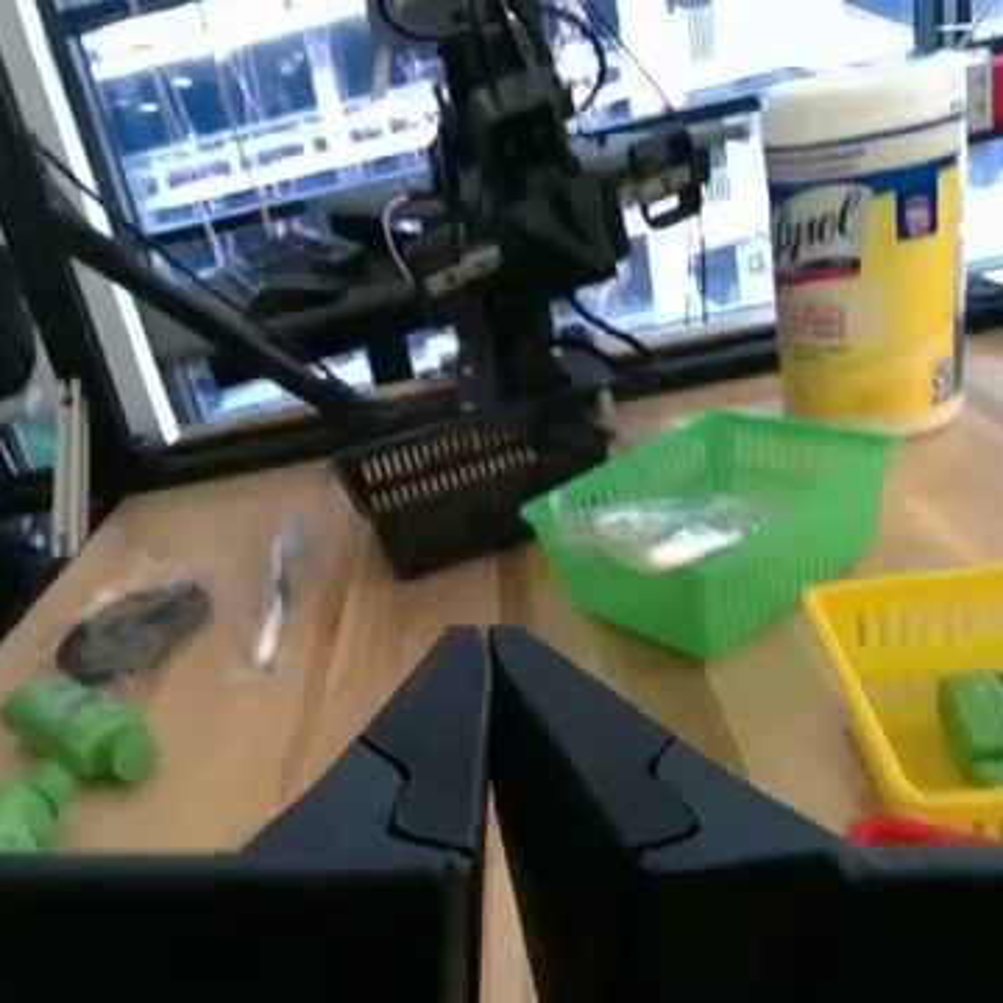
Would a 20 inches slot accommodate the green basket at (792, 463) widthwise?
Yes
The green basket at (792, 463) is how far from the camera? [inches] Round it. Spell it out.
Eighteen inches
